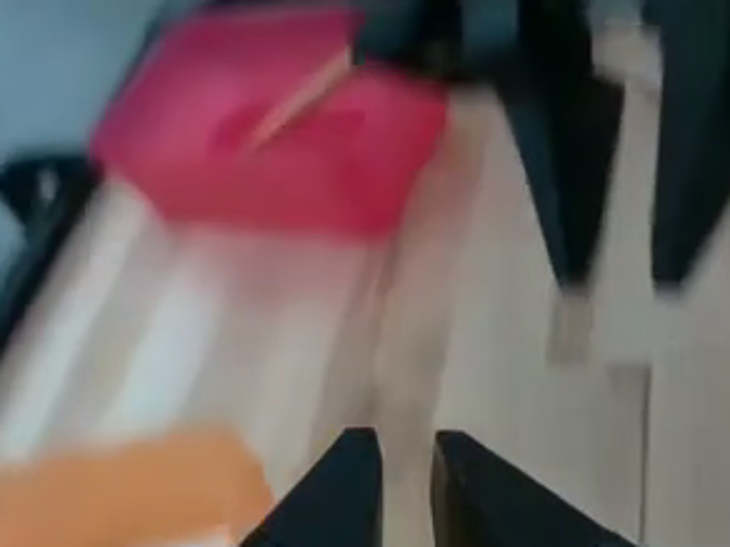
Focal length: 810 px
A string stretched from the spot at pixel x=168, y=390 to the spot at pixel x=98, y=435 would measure 4.3 cm.
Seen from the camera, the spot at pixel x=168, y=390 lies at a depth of 41.2 cm.
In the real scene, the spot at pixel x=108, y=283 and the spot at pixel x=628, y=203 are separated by 29.8 cm, point to point.
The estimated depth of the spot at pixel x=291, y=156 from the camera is 39.5 cm.
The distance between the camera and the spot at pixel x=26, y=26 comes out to 298.0 cm.
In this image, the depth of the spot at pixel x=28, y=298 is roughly 49.5 cm.
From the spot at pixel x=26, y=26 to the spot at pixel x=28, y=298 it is 284.9 cm.
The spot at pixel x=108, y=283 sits 48.6 cm from the camera.
